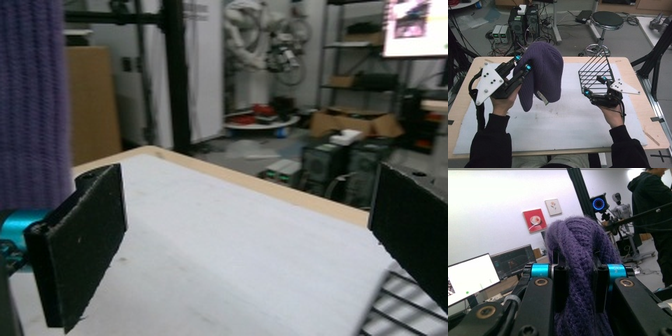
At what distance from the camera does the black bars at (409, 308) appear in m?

roughly 0.29 m

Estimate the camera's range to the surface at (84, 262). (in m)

roughly 0.07 m

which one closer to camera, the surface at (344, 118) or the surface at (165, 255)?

the surface at (165, 255)

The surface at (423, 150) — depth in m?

roughly 2.53 m

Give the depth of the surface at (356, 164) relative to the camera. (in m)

roughly 1.67 m

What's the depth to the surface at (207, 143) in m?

roughly 2.85 m

